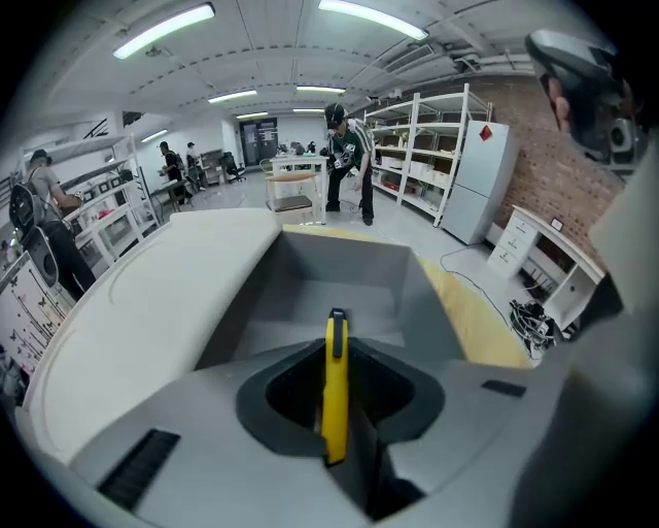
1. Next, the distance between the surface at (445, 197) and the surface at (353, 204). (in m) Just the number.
1.51
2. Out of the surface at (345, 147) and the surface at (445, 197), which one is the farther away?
surface at (445, 197)
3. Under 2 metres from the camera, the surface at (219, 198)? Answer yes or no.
No.
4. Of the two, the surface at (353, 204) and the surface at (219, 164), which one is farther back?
surface at (219, 164)
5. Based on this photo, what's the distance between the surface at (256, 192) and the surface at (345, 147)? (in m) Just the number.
2.69
